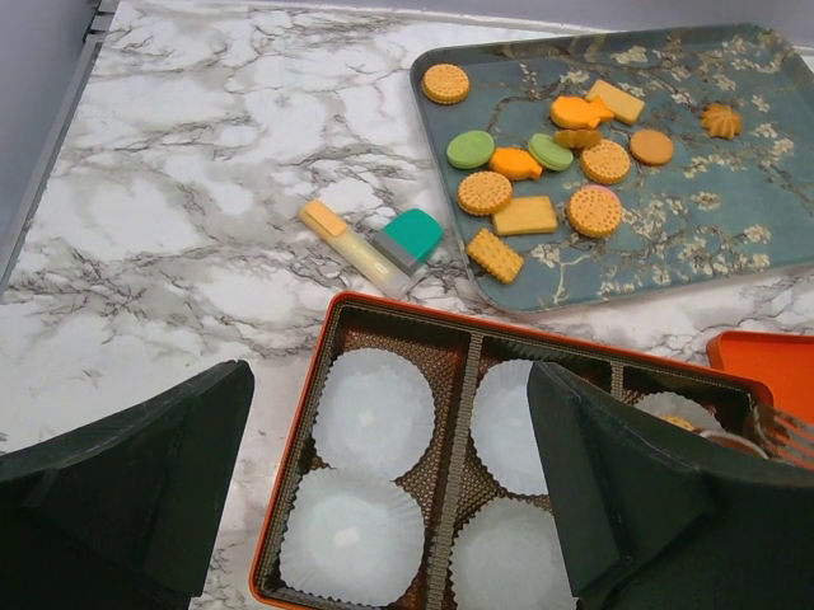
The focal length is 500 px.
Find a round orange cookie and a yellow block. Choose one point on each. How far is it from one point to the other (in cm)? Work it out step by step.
Round orange cookie: at (606, 162), depth ≈ 47.1 cm
Yellow block: at (626, 107), depth ≈ 50.6 cm
Gap in the image plane ≈ 7.6 cm
Depth gap = 50.6 - 47.1 = 3.5 cm
Distance = sqrt(gap in the image plane^2 + depth gap^2) = sqrt(7.6^2 + 3.5^2) = 8.4 cm
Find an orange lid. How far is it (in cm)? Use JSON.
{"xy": [779, 361], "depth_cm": 41.8}
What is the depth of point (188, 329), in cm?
39.3
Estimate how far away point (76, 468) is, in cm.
7.2
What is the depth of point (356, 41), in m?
0.540
